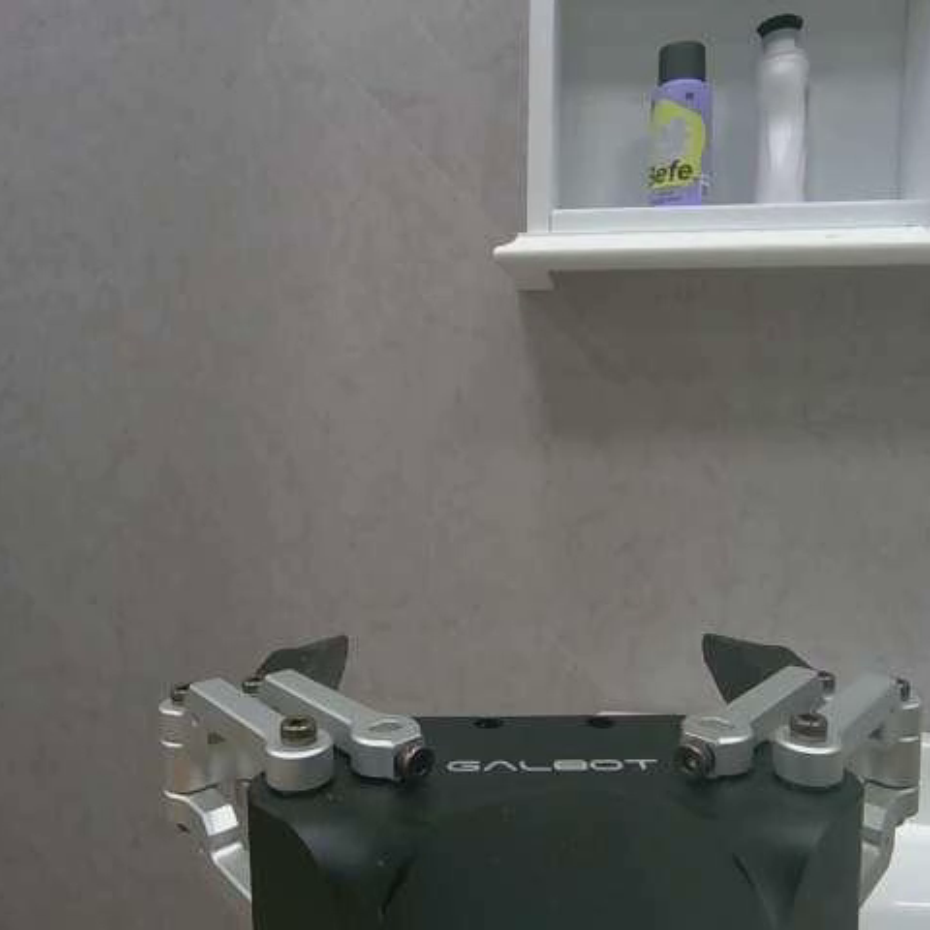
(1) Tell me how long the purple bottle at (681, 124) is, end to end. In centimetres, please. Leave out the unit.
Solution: 11.9
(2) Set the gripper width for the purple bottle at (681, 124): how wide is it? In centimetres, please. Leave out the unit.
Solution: 4.3
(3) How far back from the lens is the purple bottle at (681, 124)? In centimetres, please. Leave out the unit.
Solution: 54.0
